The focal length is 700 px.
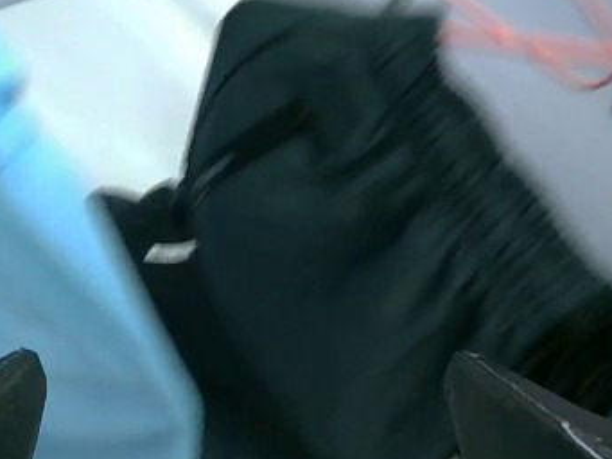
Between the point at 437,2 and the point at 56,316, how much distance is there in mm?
654

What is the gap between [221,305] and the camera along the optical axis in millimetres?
378

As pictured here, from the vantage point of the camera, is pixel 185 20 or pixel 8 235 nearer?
pixel 8 235

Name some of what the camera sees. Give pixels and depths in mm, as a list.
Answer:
- navy shorts (399,242): 298 mm

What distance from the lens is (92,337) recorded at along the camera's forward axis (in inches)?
7.73

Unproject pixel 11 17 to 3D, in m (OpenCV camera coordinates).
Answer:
(-0.297, -0.214, 0.701)

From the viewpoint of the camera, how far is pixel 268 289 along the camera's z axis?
34.4 cm

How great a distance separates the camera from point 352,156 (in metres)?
0.30

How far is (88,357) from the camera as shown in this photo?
0.21 m

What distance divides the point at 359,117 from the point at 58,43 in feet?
1.67

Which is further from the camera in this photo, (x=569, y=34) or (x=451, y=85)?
(x=569, y=34)

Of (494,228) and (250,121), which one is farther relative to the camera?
(250,121)

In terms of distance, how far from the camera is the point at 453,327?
0.29 metres

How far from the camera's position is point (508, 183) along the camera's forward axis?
0.28 meters

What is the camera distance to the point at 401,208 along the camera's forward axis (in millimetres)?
292

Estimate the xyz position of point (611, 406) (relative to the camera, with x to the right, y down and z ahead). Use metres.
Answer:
(0.113, 0.066, 0.262)

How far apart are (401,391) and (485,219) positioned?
94 mm

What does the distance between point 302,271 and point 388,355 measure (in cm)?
5.5
